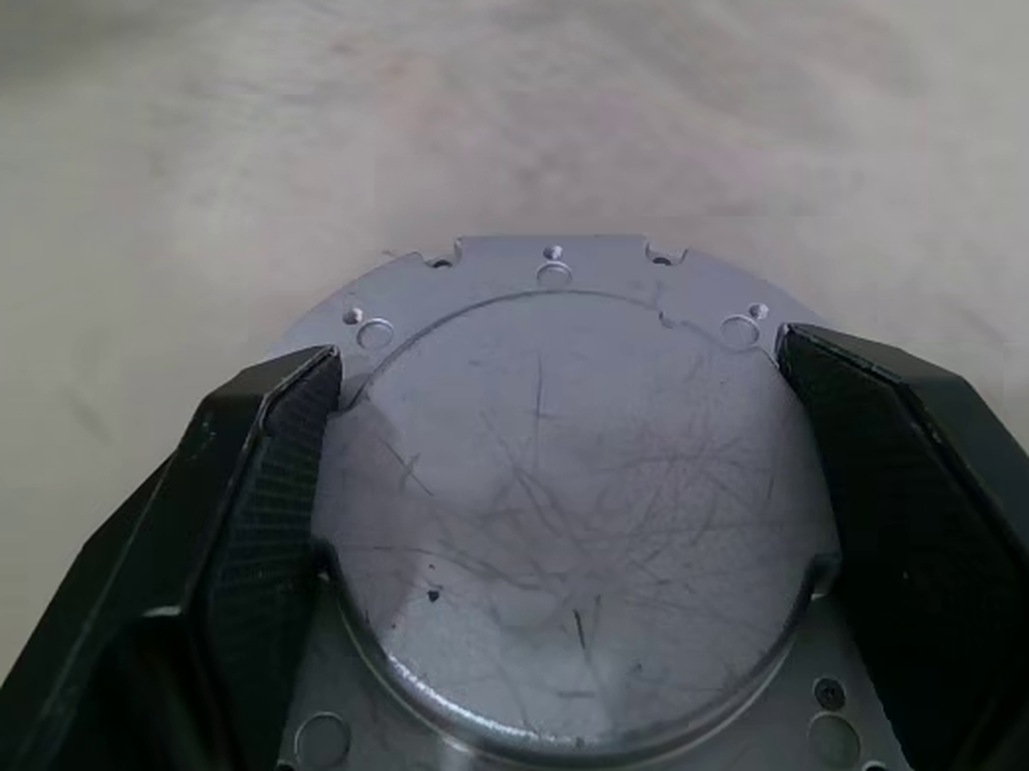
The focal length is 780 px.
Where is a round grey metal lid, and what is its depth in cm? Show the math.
Pixel: (575, 516)
Edges: (313, 524), (818, 468)
Size in pixels = sqrt((818 - 313)^2 + (524 - 468)^2) = 508 px
Physical size: about 5.9 cm
Distance = focal length * physical size / size in pixels = 780 * 5.9 / 508 = 9.1 cm
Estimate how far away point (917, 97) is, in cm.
18.2
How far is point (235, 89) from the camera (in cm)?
19.0
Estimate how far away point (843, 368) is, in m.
0.088
